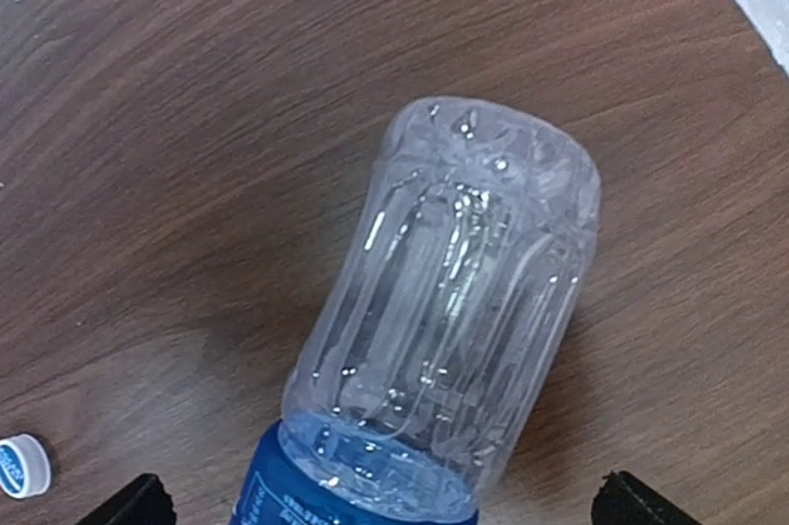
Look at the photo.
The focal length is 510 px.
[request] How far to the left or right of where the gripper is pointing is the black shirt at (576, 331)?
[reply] Not found
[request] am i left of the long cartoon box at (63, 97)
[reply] Not in this picture
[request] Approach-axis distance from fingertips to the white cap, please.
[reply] 5.7 cm
